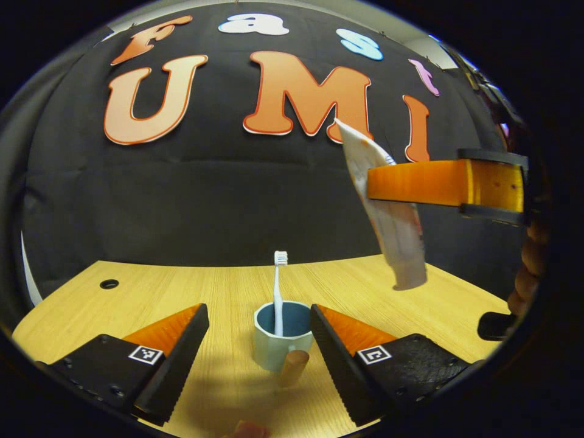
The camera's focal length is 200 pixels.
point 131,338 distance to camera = 2.4 inches
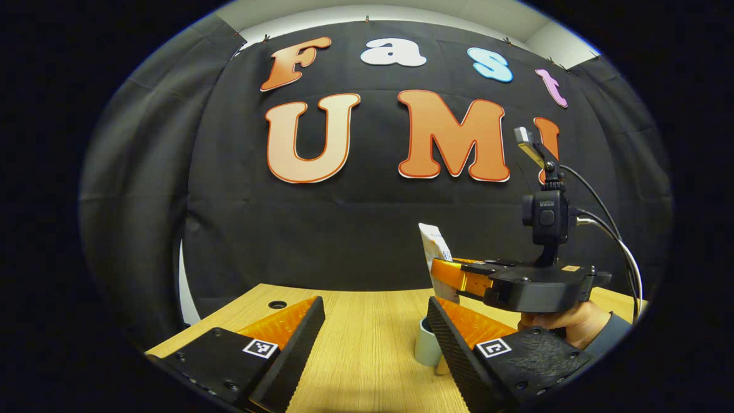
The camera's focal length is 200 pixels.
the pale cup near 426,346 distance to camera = 9.5 inches
